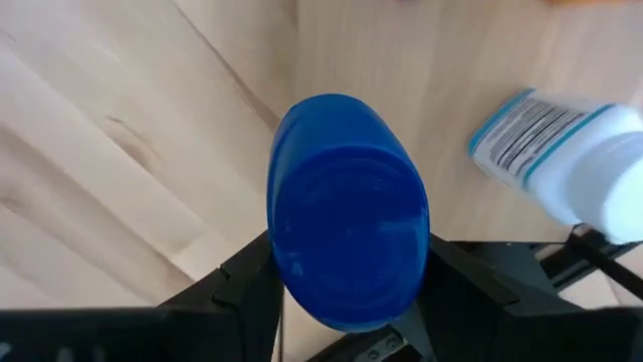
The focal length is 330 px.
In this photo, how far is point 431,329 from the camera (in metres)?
0.087

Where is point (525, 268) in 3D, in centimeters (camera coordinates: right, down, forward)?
(16.6, 6.7, 25.7)

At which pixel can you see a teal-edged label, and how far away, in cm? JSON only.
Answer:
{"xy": [526, 137], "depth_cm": 15.2}

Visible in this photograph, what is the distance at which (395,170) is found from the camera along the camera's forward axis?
0.250ft

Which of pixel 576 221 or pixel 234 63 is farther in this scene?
pixel 234 63

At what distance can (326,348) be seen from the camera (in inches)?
12.12

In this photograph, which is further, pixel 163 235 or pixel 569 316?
pixel 163 235

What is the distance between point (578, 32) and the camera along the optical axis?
0.559 feet

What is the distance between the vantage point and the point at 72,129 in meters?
0.210

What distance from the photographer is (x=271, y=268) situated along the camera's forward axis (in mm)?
80

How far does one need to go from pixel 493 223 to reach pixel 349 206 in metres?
0.176

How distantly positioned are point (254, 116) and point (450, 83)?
122 millimetres

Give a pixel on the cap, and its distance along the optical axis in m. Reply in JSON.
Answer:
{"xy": [350, 231], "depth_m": 0.076}

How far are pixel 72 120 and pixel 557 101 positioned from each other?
27.8 centimetres

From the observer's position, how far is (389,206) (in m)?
0.076

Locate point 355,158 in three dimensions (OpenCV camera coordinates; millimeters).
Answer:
(8, -6, 75)

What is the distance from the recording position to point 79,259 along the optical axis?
0.247 meters

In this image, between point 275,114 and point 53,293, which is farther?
point 53,293

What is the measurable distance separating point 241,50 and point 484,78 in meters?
0.143
